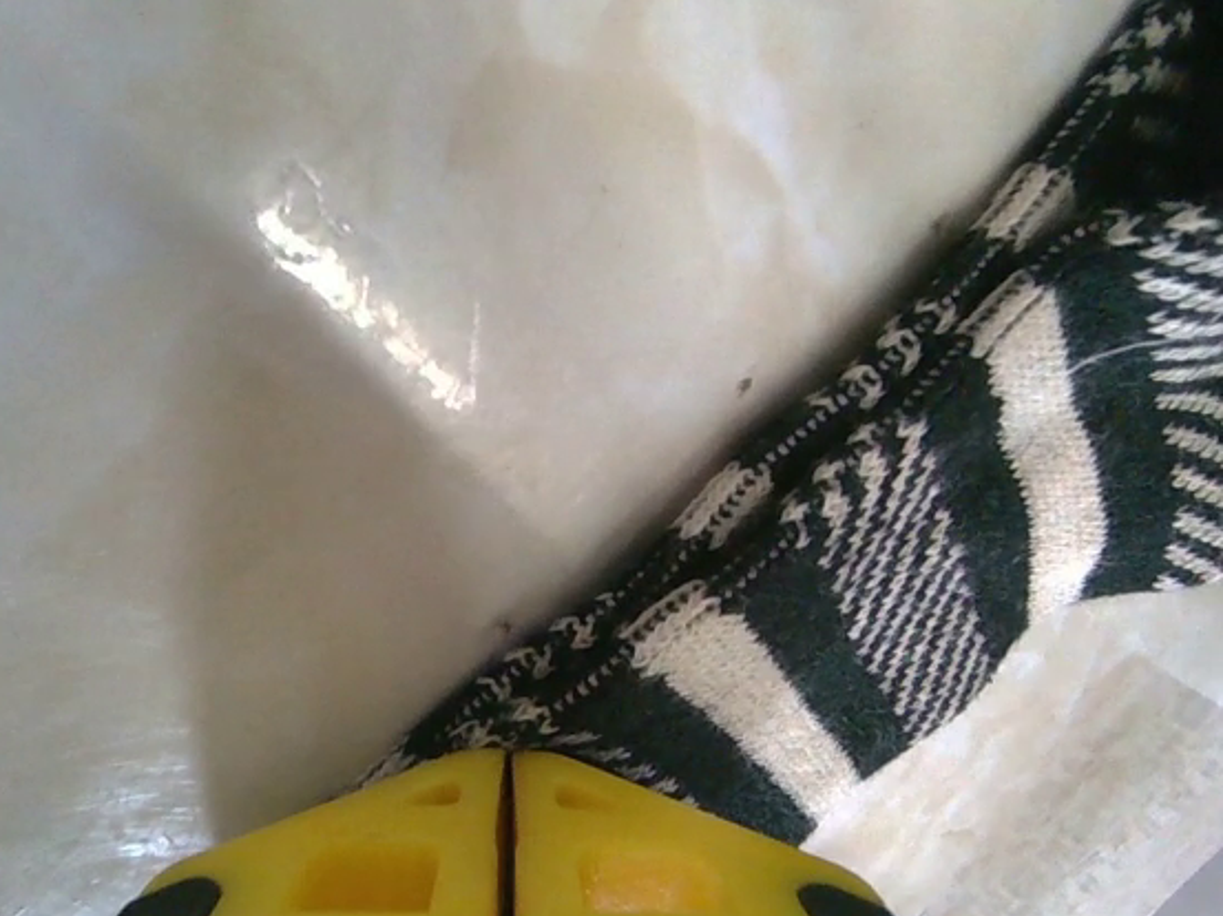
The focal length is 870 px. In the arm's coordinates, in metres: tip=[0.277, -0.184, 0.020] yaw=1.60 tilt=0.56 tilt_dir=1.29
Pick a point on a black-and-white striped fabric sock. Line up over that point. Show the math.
Black-and-white striped fabric sock: at (1009, 465)
Going straight down, the gripper lands at: (471, 738)
Error right in the picture ≈ 0.064 m
Error up in the picture ≈ 0.025 m
Picture right, in the arm's axes = (cos(yaw), sin(yaw)) = (cos(1.60), sin(1.60)) = (-0.029, 1.000)
Picture up, in the arm's axes = (-sin(yaw), cos(yaw)) = (-1.000, -0.029)
Move = error right × picture right + error up × picture up = 0.064 × (-0.029, 1.000) + 0.025 × (-1.000, -0.029) = (-0.027, 0.063) m
New position = tip + move = (0.277, -0.184) + (-0.027, 0.063) = (0.250, -0.121) m
Distance to move = √((-0.027)² + 0.063²) = 0.069 m
Lined up before the move (within 0.02 m)? 0.069 ≥ 0.02, so no
